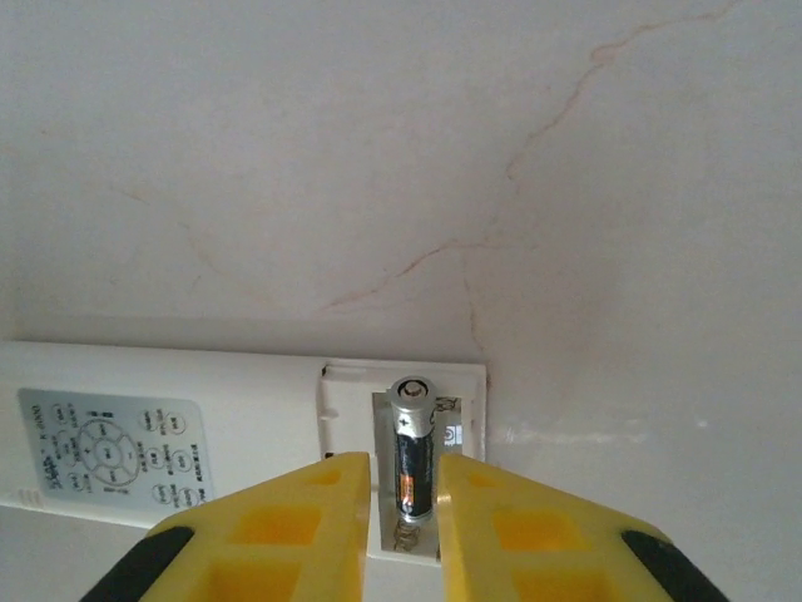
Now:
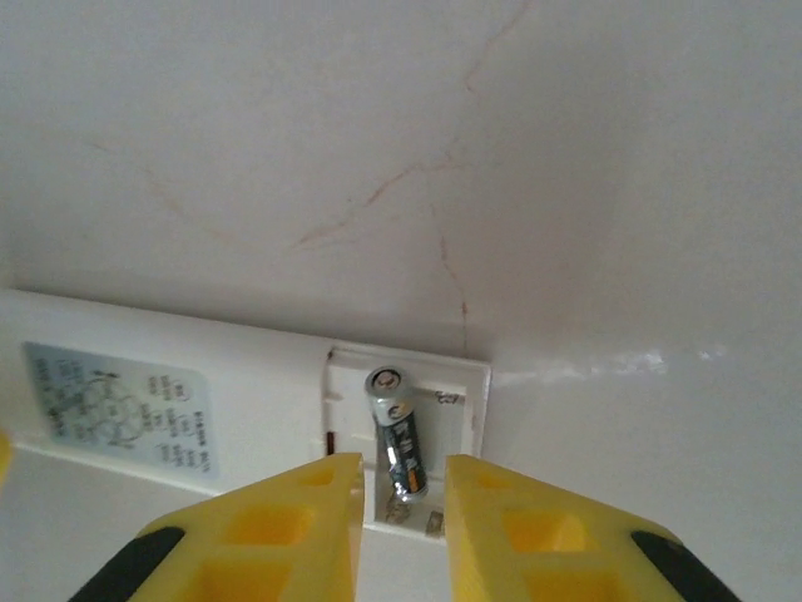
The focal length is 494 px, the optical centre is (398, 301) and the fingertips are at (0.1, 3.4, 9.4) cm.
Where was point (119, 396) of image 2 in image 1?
[114, 437]
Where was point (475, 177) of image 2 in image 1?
[508, 258]
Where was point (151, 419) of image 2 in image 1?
[147, 458]
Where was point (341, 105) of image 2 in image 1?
[386, 183]
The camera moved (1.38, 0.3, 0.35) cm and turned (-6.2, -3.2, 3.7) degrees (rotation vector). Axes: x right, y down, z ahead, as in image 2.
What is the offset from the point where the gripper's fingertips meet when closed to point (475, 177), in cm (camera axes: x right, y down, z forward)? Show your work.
Same point in image 1: (508, 258)
Lens distortion: small
With the camera's turn undone = (508, 258) rotated by (6.2, 3.2, -3.7) degrees = (535, 194)
Disparity in x = 535 - 475 = 60 px
Pixels from centre = 535 - 398 = 137 px
Depth = (focal length × move right - pixels from centre × move ahead) / disparity = (494 × 1.38 - 137 × 0.35) / 60 = (681.72 - 47.95) / 60 = 633.77 / 60 = 10.6 cm
Right of the camera = (x - centre x) × depth / focal length = (475 - 398) × 10.6 / 494 = 1.7 cm
Down from the camera = (y - centre y) × depth / focal length = (177 - 301) × 10.6 / 494 = -2.7 cm
From the fingertips = (right, down, depth) - fingertips = (1.7, -2.7, 10.6) - (0.1, 3.4, 9.4) = (1.6, -6.1, 1.2) cm
Between the fingers? no
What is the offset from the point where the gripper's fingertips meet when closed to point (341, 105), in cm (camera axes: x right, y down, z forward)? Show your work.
Same point in image 1: (386, 183)
Lens distortion: small
With the camera's turn undone = (386, 183) rotated by (6.2, 3.2, -3.7) degrees = (404, 125)
Disparity in x = 404 - 341 = 63 px
Pixels from centre = 404 - 398 = 6 px
Depth = (focal length × move right - pixels from centre × move ahead) / disparity = (494 × 1.38 - 6 × 0.35) / 63 = (681.72 - 2.1) / 63 = 679.62 / 63 = 10.8 cm
Right of the camera = (x - centre x) × depth / focal length = (341 - 398) × 10.8 / 494 = -1.2 cm
Down from the camera = (y - centre y) × depth / focal length = (105 - 301) × 10.8 / 494 = -4.3 cm
From the fingertips = (right, down, depth) - fingertips = (-1.2, -4.3, 10.8) - (0.1, 3.4, 9.4) = (-1.3, -7.7, 1.4) cm
Between the fingers? no
